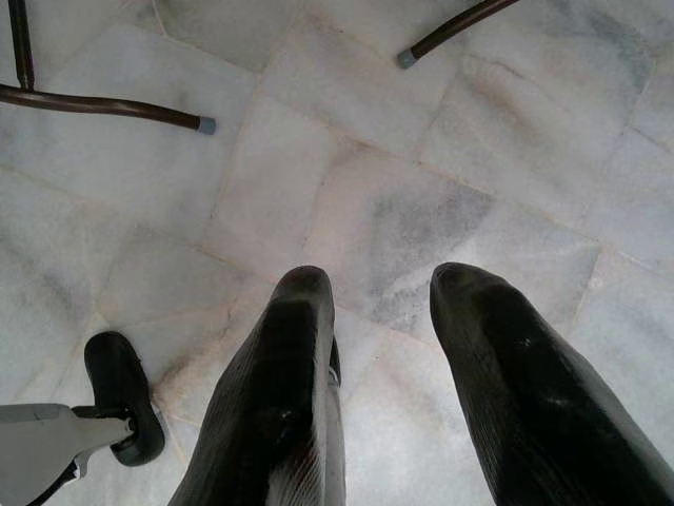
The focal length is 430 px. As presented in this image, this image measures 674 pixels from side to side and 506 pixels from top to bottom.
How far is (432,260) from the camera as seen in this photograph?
2.124 ft

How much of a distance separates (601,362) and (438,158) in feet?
1.320

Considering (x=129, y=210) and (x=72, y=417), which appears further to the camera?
(x=129, y=210)

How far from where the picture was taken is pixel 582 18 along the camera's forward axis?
27.20 inches

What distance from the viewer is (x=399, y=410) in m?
0.626

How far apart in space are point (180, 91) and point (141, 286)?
1.032 ft

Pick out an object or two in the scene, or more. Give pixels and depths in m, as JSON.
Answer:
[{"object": "grey tiled floor", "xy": [506, 158], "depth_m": 0.666}]

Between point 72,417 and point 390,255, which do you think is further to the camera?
point 390,255

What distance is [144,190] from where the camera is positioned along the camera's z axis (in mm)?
655

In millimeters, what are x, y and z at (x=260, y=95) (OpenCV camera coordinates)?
(-124, -243, 670)

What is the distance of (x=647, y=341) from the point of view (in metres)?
0.647

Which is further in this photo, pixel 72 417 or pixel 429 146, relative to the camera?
pixel 429 146

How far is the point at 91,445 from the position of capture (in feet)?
1.502

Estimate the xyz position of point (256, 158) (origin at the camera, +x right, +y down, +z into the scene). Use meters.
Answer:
(-0.128, -0.140, 0.660)

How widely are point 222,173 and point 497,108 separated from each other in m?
0.450

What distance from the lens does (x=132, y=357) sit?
0.619m

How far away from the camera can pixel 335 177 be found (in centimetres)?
65.8

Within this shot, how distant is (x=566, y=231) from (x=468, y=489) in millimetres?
420
